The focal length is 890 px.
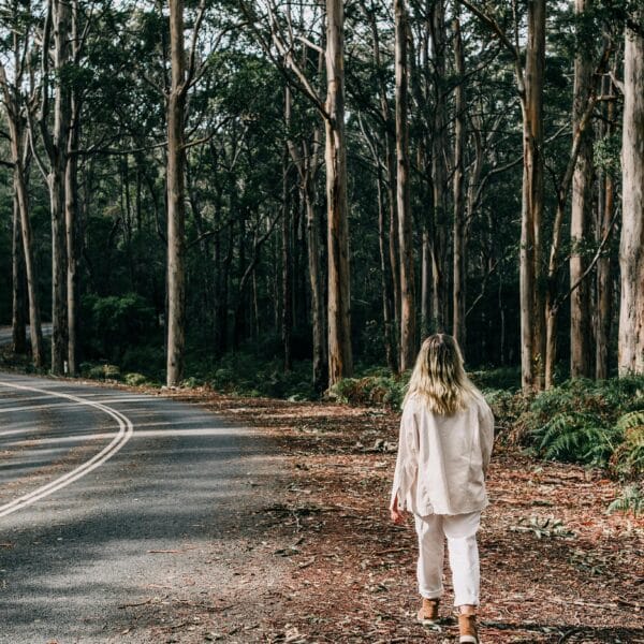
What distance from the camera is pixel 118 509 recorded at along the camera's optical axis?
29.0 feet

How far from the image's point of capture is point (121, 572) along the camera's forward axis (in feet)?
21.4

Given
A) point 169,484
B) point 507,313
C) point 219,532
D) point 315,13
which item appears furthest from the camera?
point 507,313

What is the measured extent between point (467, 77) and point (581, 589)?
26.0 m

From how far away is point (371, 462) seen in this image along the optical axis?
12.0 meters

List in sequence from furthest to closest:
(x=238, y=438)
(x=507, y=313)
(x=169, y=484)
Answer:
1. (x=507, y=313)
2. (x=238, y=438)
3. (x=169, y=484)

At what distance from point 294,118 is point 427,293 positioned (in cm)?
833

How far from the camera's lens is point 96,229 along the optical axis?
52625 millimetres

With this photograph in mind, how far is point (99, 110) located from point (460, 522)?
3205cm

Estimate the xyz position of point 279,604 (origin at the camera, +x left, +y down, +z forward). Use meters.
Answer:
(0.28, 1.86, 5.83)

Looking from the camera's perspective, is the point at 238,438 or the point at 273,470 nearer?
the point at 273,470

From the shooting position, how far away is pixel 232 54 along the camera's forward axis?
3006cm

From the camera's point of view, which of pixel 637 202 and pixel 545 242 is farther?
pixel 545 242

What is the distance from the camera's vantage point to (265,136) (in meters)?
34.2

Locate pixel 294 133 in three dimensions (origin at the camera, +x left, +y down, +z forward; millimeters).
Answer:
(969, -6666, 31422)

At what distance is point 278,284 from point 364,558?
50.3 metres

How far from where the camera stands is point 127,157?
168 feet

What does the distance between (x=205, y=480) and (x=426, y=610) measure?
5.44m

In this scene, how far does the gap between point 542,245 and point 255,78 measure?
47.4 ft

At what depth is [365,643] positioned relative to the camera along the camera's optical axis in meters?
5.16

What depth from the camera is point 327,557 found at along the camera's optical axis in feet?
23.1

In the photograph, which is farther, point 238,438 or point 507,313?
point 507,313

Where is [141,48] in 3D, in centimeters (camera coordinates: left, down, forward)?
(668, -1008, 3278)
